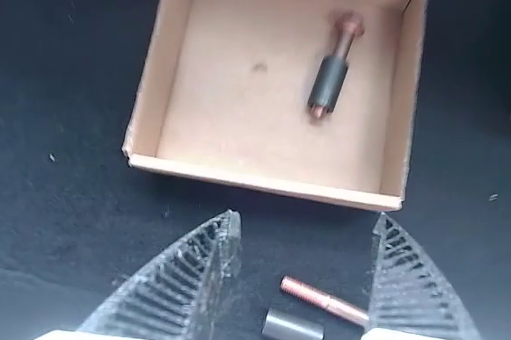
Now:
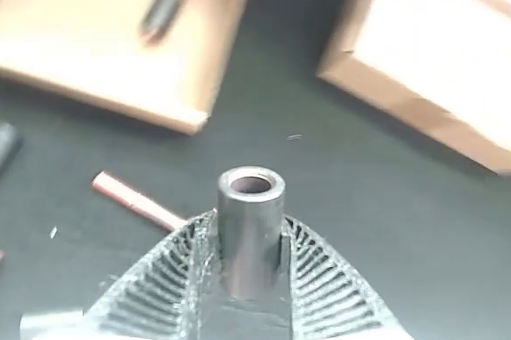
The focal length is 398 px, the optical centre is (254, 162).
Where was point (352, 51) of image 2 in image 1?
out of view
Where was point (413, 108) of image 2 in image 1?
out of view
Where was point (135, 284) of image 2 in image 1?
on the gripper
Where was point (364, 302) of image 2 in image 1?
on the gripper
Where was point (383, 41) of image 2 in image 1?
out of view
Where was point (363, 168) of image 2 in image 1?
out of view
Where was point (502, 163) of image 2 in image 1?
out of view
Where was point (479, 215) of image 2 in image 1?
out of view
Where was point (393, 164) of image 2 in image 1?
out of view
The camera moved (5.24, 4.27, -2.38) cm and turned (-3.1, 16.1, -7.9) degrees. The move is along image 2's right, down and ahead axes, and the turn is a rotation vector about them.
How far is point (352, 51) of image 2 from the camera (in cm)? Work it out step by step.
Match in image 1: out of view, so can't triangulate
Estimated depth ≈ 29.3 cm
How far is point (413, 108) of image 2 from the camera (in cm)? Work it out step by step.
Match in image 1: out of view, so can't triangulate
Estimated depth ≈ 32.9 cm
